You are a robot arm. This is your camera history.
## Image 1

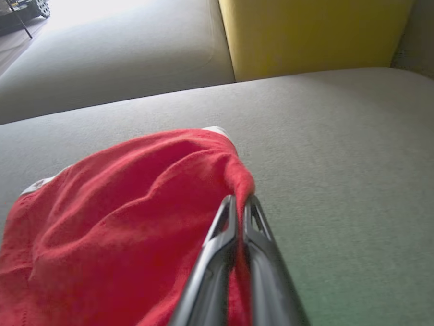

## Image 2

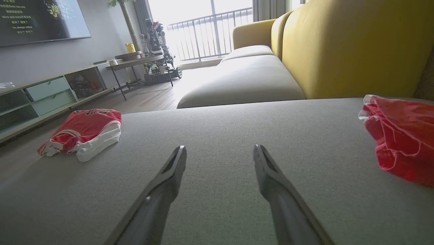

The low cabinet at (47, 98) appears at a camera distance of 1765 millimeters.
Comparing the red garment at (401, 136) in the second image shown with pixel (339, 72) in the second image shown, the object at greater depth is pixel (339, 72) in the second image shown.
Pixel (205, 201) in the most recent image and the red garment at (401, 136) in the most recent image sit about 270 millimeters from each other.
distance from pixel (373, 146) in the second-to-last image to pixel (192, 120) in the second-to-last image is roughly 203 millimeters
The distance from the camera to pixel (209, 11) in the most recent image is 3557 millimeters.
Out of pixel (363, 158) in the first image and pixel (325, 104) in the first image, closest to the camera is pixel (363, 158) in the first image.
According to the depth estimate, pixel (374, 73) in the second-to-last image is 330 millimeters from the camera.
